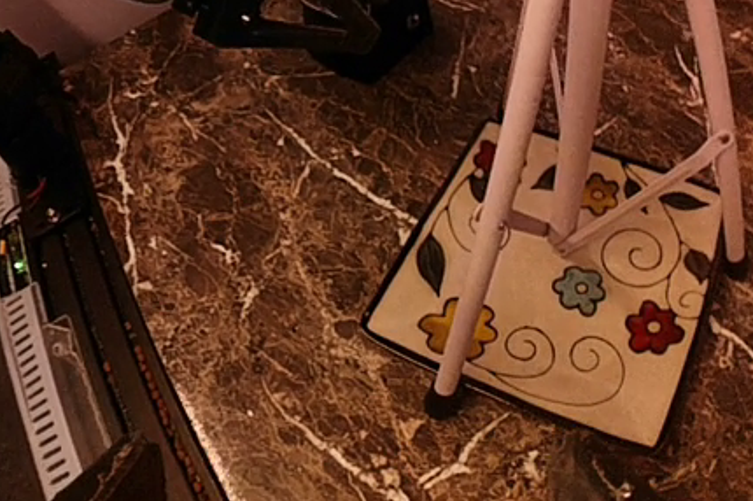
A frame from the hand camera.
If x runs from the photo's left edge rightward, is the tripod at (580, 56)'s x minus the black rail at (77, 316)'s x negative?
no
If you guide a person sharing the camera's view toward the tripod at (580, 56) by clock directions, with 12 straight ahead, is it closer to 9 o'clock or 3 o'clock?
3 o'clock
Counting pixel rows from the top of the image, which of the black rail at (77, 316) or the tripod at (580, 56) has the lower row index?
the tripod
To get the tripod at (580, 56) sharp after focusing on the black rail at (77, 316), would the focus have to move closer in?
yes
